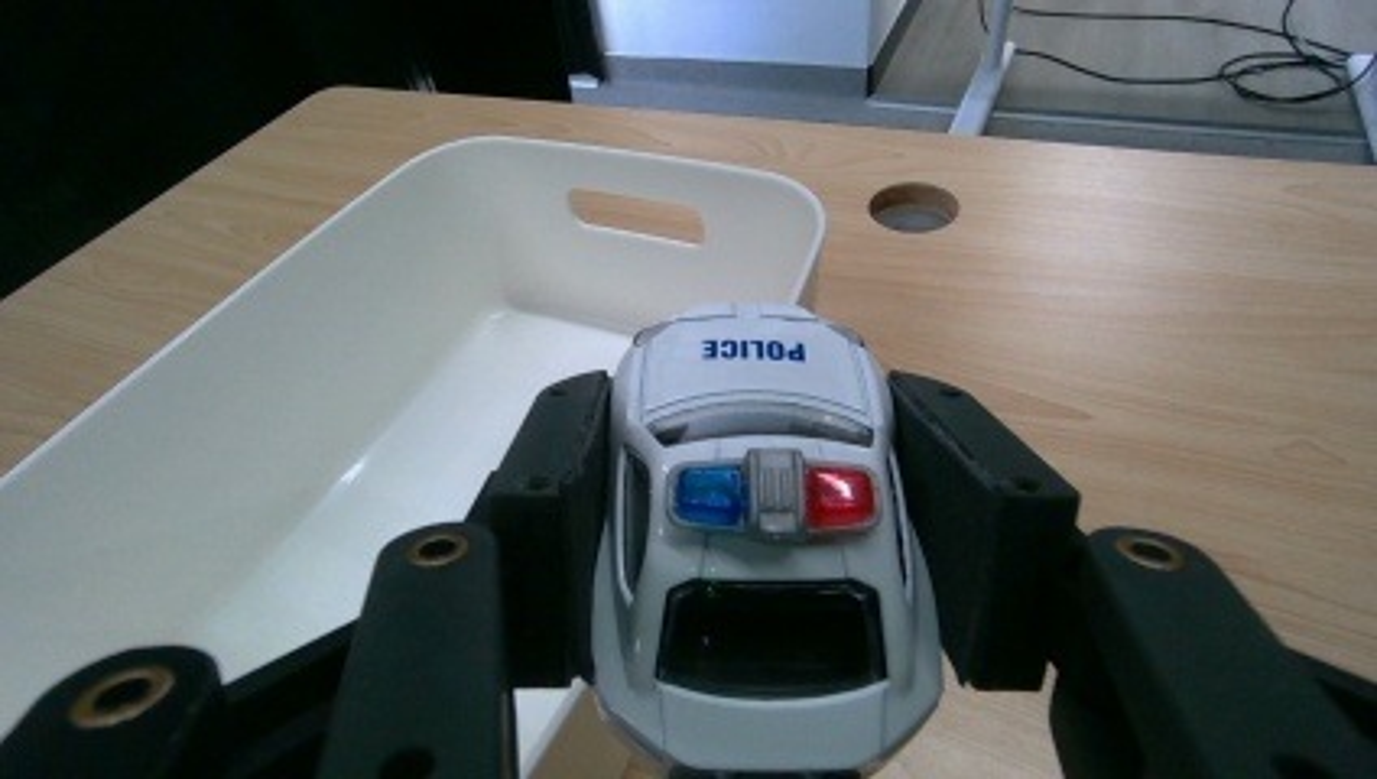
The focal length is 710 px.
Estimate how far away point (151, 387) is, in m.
0.24
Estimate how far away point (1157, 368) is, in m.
0.30
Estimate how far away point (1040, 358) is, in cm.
31.4
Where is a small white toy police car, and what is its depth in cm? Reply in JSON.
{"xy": [768, 644], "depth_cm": 7.5}
